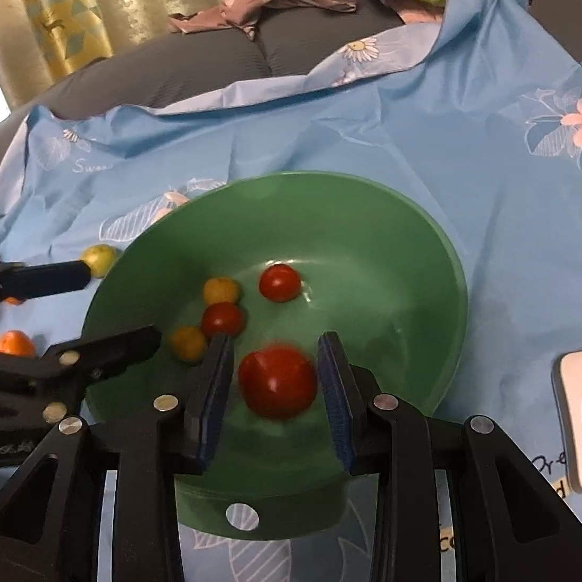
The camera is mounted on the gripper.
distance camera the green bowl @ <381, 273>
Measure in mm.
214

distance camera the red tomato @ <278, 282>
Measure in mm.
234

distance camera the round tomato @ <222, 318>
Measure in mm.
220

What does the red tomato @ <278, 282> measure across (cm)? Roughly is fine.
3

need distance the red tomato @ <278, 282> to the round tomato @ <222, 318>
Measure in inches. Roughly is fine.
2

